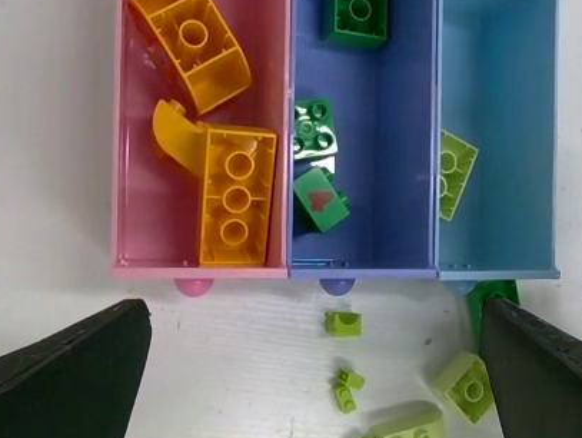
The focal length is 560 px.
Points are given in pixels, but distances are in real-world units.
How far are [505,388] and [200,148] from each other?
0.635 feet

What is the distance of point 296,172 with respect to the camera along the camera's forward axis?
0.30m

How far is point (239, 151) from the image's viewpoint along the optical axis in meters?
0.26

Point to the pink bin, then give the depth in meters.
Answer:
[145, 206], 0.302 meters

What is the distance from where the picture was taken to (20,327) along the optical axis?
0.29m

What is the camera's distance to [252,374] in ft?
1.04

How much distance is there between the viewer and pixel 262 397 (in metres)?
0.32

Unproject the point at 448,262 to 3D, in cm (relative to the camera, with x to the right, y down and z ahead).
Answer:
(10.0, 2.8, 34.9)

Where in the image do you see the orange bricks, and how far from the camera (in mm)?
(192,36), 278 mm

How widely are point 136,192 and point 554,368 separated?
0.24 m

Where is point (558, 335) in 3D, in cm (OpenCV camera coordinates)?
(5.3, 2.3, 10.7)

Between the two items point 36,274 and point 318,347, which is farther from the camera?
point 318,347

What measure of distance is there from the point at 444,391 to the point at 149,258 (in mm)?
188

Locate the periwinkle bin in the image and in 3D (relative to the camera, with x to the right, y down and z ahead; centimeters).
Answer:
[388,142], at (5.6, -4.3, 32.0)

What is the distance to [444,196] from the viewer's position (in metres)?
0.33

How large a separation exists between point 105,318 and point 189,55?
0.18 m

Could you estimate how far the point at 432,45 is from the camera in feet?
0.90

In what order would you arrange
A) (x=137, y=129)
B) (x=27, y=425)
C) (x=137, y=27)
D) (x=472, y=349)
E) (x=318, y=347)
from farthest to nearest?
(x=472, y=349) > (x=318, y=347) > (x=137, y=129) > (x=137, y=27) > (x=27, y=425)

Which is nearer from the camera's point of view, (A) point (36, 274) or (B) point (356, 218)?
(A) point (36, 274)

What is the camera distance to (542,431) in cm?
10.3
